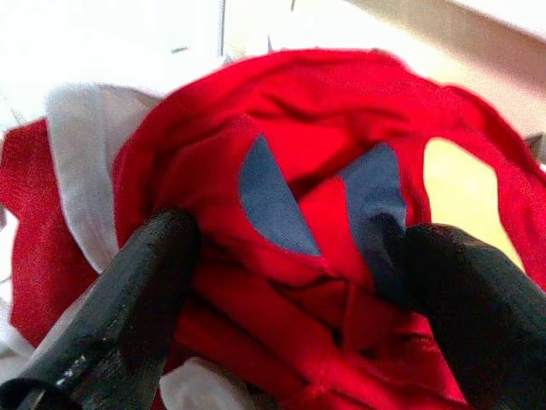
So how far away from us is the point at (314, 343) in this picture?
8.5 cm
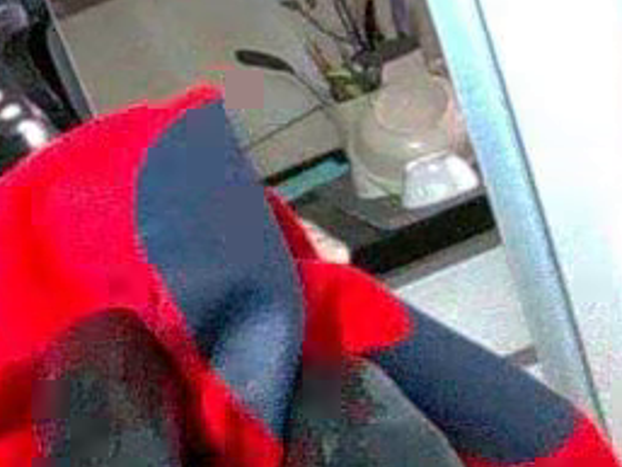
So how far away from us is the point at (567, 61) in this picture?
26.5 cm
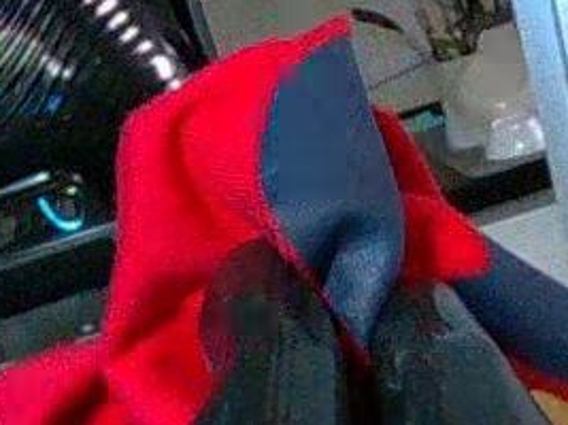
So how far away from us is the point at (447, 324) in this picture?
7.8 cm
